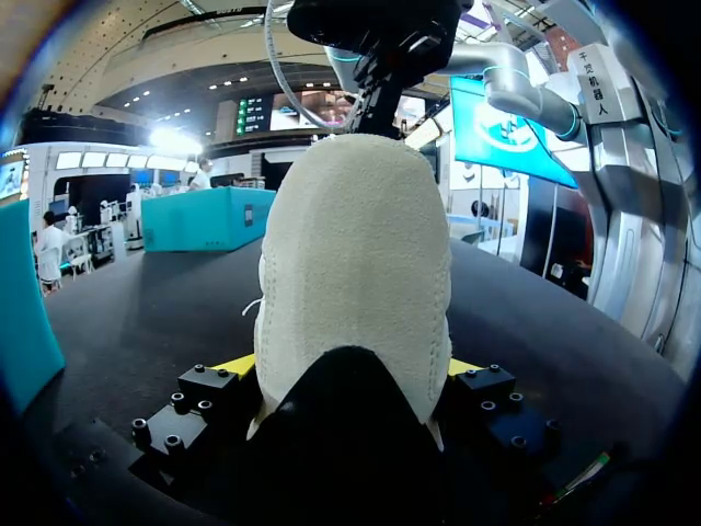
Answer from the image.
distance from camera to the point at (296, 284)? roughly 2.9 inches
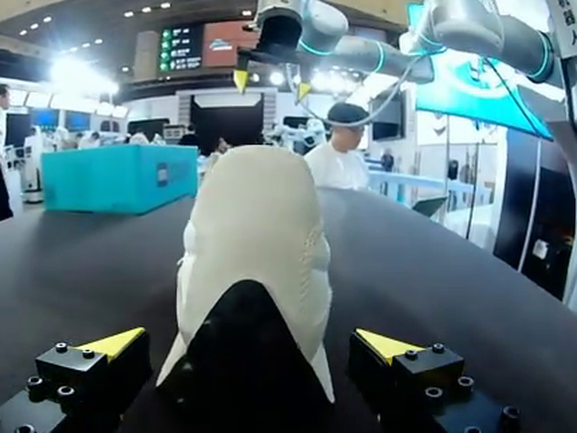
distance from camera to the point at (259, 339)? roughly 3.5 inches
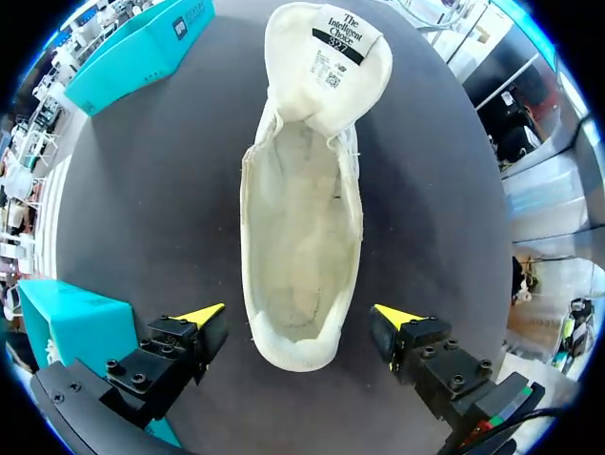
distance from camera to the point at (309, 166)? roughly 7.5 inches
